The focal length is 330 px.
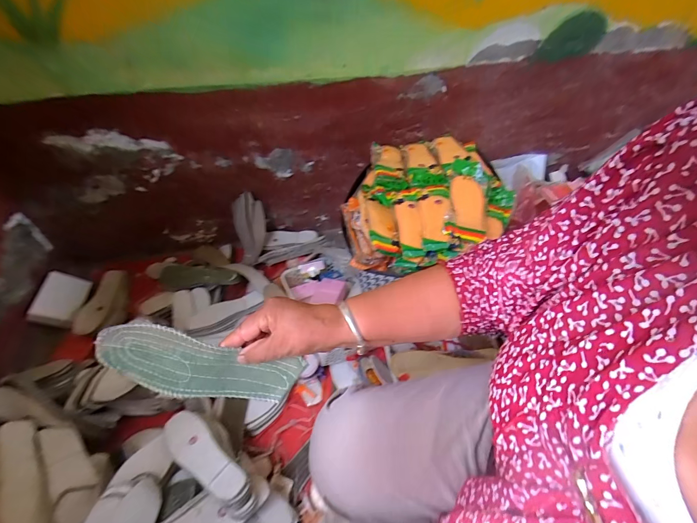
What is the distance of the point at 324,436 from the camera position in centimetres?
31.8

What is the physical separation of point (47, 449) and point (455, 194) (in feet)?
3.094

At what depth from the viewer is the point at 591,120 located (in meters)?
1.135

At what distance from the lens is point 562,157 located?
1222 mm

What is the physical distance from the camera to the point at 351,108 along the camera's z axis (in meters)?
0.913

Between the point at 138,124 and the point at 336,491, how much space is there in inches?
37.92

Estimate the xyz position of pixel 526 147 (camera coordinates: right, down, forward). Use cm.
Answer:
(63.4, -40.4, 115.7)

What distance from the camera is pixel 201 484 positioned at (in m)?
0.576

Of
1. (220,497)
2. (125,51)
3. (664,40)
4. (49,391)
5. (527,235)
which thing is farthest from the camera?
(664,40)

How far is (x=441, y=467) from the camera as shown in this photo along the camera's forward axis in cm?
29.9

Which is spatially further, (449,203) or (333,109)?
(333,109)

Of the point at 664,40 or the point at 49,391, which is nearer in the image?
the point at 49,391

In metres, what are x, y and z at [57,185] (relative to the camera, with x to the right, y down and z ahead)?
(-0.826, -0.214, 0.923)

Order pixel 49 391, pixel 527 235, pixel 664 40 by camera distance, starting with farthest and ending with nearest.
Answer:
pixel 664 40
pixel 49 391
pixel 527 235

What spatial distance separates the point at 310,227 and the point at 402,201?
562 millimetres

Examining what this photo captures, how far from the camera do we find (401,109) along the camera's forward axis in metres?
0.962

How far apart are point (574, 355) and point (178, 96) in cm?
95.7

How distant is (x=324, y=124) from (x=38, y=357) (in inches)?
38.39

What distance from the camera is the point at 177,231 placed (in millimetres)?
1103

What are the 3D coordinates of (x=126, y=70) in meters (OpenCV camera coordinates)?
(-0.577, -0.498, 0.847)

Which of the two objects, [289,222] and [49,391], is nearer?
[49,391]

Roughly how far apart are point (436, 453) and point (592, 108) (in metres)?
1.294

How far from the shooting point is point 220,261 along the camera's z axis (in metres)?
1.084
